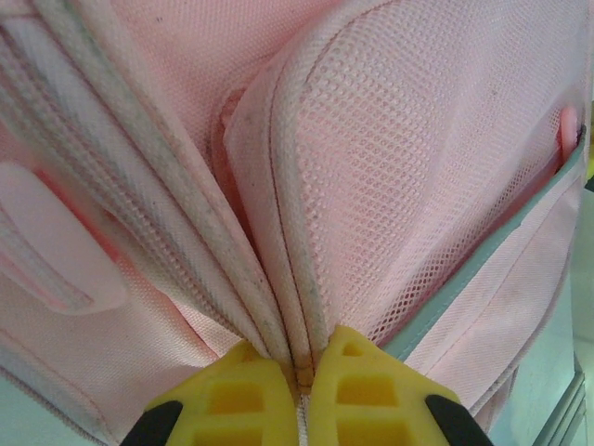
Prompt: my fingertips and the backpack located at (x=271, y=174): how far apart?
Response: 4.8 cm, roughly.

